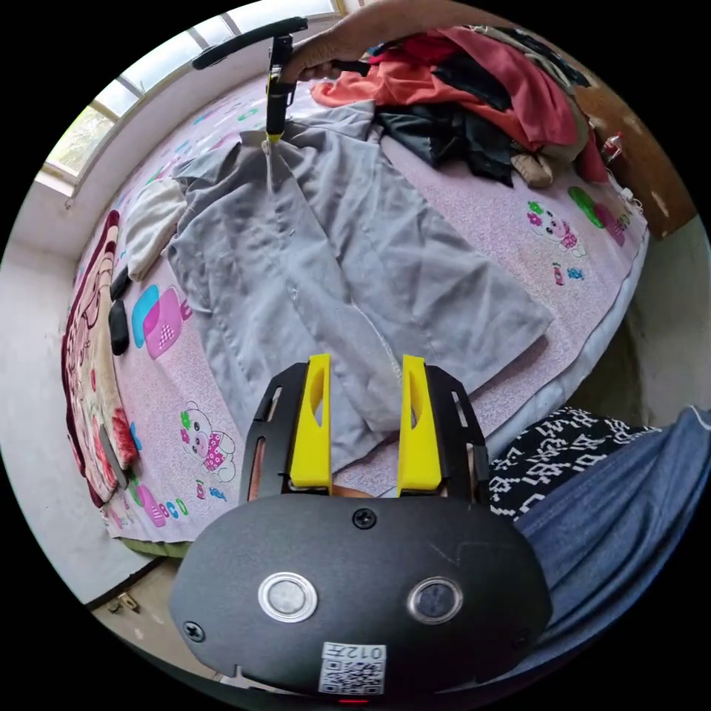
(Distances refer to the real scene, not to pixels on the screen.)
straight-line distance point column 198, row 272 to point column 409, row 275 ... 309 millimetres
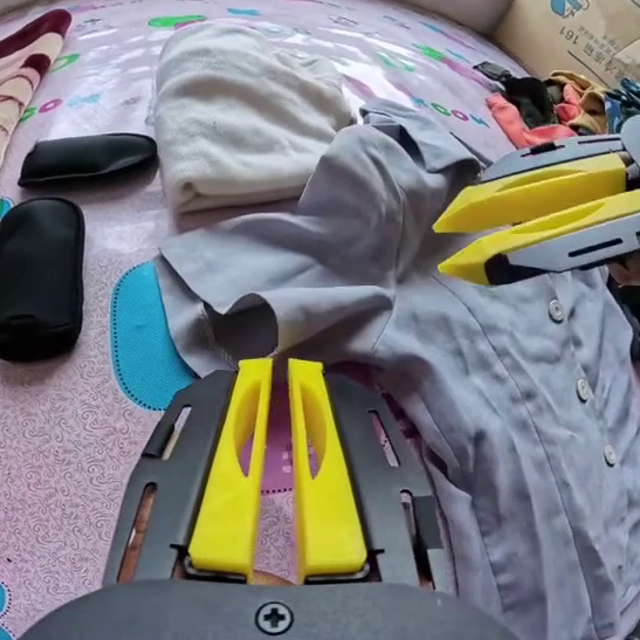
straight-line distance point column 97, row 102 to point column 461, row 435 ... 548 millimetres
